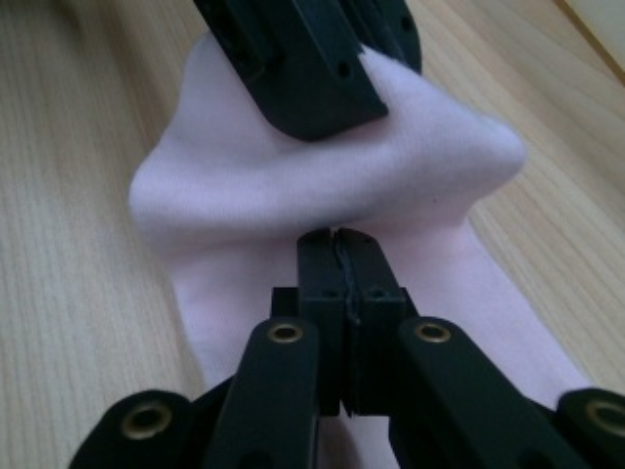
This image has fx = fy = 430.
The spot at pixel x=573, y=79 — depth in millimeters?
163mm.
What's the camera's distance to the spot at pixel x=553, y=155 in millimeters?
145mm.
What is the distance between the camera and the spot at pixel x=22, y=49 in millimeters?
146mm.
Between the spot at pixel x=49, y=262 and the spot at pixel x=553, y=118, which is at greater depth?
The spot at pixel x=553, y=118.
